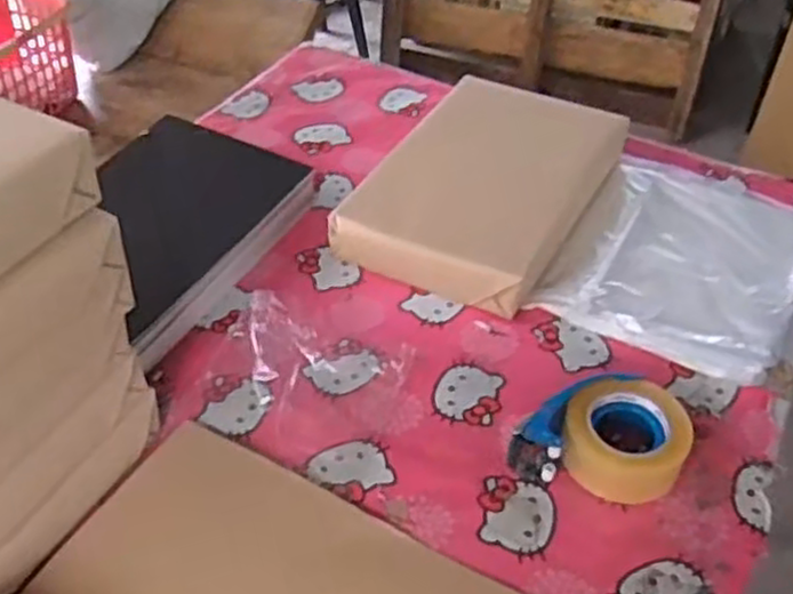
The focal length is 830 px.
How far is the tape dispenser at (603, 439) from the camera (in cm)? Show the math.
Endpoints: (549, 397), (670, 490)
Actual size ≈ 15.5 cm
Size in pixels = √((670 − 549)² + (490 − 397)²) = 153 px
Depth = focal length × actual size ÷ size in pixels = 830 × 15.5 ÷ 153 = 84.1 cm
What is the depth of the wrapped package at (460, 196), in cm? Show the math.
Endpoints: (330, 245), (628, 122)
Actual size ≈ 43.7 cm
Size in pixels = √((628 − 330)² + (245 − 122)²) = 322 px
Depth = focal length × actual size ÷ size in pixels = 830 × 43.7 ÷ 322 = 112.6 cm
